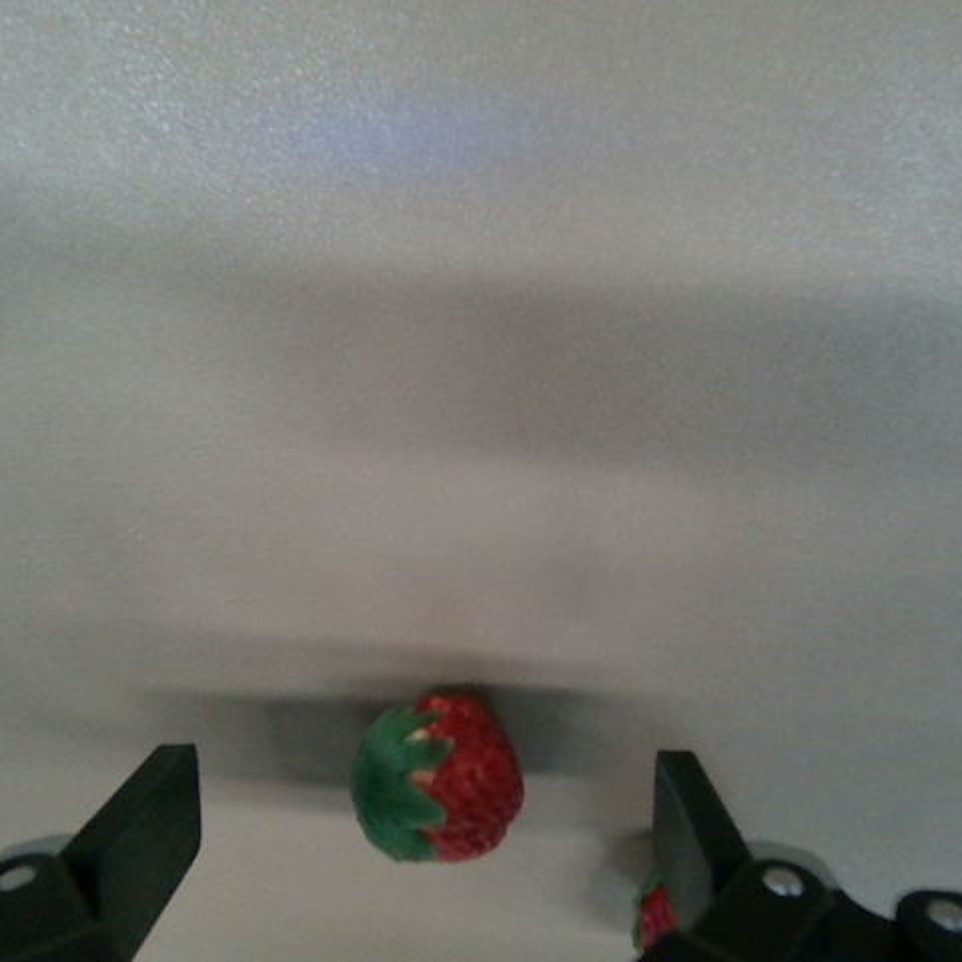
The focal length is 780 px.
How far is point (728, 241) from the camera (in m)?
0.129
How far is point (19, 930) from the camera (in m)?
0.095
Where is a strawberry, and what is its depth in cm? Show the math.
Pixel: (437, 792)
Opposite edges: (357, 807), (513, 755)
Size in pixels = √((513 − 357)² + (807 − 755)²) = 164 px
Actual size ≈ 3.0 cm
Distance = focal length × actual size ÷ size in pixels = 780 × 3.0 ÷ 164 = 14.3 cm
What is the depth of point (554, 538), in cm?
14.7
